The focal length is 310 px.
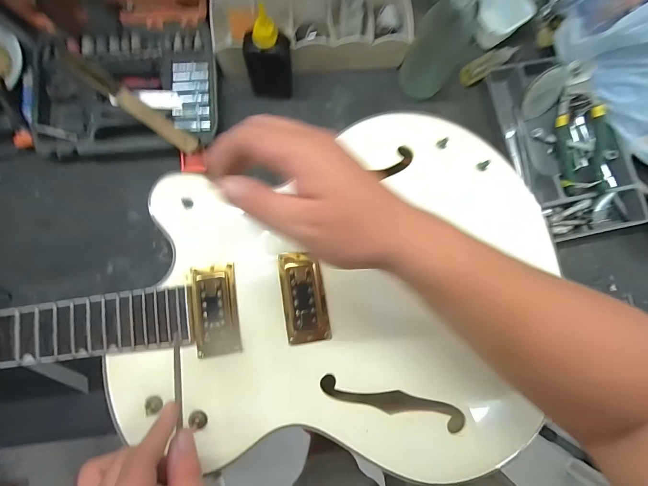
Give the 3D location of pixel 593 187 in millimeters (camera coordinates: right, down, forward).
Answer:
(388, -80, 444)

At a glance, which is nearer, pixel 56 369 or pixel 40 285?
pixel 56 369

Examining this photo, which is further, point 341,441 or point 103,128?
point 103,128

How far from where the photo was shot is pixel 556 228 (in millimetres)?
436

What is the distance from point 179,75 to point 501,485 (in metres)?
0.839

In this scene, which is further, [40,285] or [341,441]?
[40,285]

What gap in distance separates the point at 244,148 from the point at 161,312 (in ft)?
0.663

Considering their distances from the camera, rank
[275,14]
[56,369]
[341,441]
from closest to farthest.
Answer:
[341,441]
[56,369]
[275,14]

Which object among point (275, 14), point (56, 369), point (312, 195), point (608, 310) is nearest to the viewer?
point (312, 195)

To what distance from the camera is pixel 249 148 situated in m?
0.191

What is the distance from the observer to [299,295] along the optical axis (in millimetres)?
314

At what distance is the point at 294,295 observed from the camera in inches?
12.33

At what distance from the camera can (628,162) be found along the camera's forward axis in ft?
1.484

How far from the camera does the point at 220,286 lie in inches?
12.36

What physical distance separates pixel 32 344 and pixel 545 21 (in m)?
0.776

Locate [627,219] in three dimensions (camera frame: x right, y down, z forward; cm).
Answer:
(44.6, -3.4, 45.3)

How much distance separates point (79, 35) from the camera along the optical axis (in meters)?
0.439

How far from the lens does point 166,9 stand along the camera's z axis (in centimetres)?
43.2

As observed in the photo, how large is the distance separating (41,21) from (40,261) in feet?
1.087

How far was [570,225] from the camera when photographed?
43.8cm

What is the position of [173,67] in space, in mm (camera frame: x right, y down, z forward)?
(-217, -252, 443)

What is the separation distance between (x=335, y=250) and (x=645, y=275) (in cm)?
54.1

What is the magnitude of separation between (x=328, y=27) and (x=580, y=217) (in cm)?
45.2
